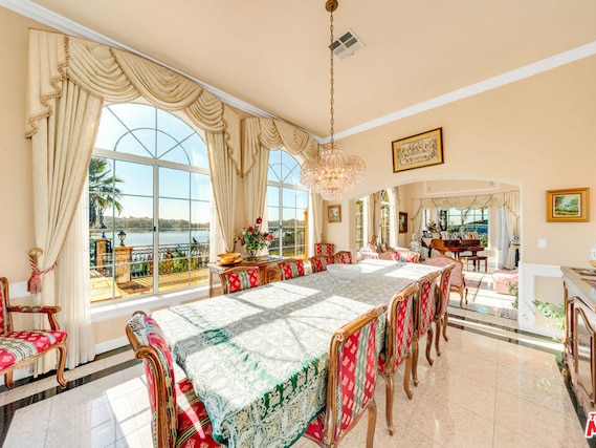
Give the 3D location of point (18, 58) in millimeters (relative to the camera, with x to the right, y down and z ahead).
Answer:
(-2585, -1530, 2164)

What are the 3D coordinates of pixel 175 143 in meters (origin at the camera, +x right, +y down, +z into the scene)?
(-1.73, -1.14, 3.27)

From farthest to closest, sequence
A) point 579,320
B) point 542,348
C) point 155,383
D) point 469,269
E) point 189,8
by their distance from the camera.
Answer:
1. point 469,269
2. point 542,348
3. point 189,8
4. point 579,320
5. point 155,383

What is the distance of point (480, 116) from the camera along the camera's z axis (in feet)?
10.8

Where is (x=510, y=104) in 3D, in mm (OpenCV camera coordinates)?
(2842, -1594, 3047)

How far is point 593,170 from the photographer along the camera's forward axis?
8.41ft

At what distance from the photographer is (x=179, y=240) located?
129 inches

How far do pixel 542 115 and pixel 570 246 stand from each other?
162cm

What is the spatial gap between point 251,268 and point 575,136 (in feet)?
13.2

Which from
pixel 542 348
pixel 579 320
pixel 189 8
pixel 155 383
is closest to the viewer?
pixel 155 383

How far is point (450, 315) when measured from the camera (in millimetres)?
3580

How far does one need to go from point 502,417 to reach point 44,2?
518 cm

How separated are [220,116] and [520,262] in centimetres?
456

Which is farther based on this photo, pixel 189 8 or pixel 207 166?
pixel 207 166

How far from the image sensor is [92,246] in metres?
2.64

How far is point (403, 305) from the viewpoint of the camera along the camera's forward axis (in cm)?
160

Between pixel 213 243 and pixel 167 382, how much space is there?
273 cm

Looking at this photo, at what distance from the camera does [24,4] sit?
2140 millimetres

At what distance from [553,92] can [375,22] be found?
7.97 ft

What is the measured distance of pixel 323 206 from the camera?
536 cm

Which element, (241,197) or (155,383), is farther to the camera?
(241,197)

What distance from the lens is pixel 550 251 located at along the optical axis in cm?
281

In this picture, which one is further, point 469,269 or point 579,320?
point 469,269
